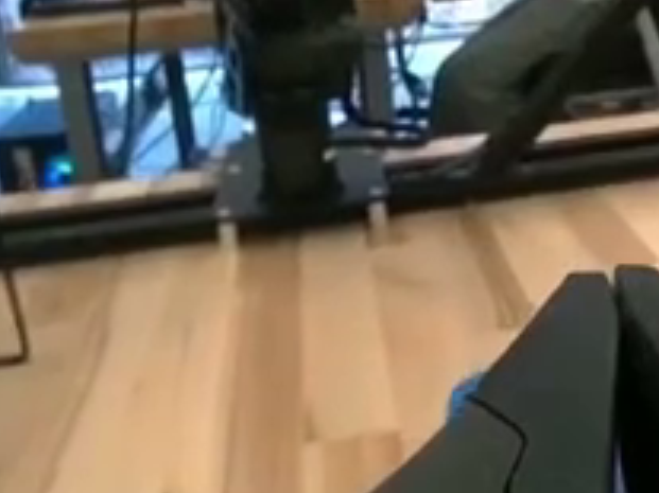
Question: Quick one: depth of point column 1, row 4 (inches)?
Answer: Point column 1, row 4 sits about 152.8 in away.

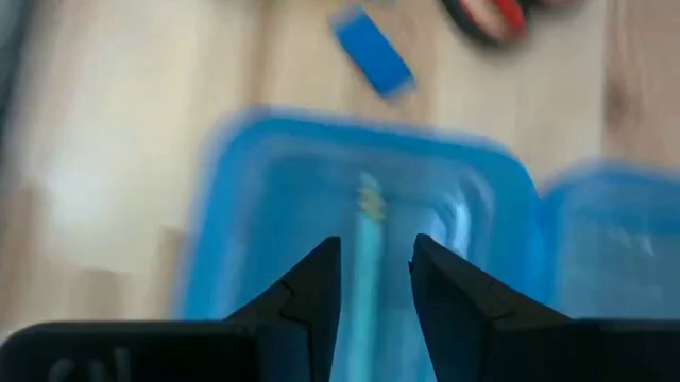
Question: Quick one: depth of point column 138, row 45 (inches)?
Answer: Point column 138, row 45 sits about 7.7 in away.

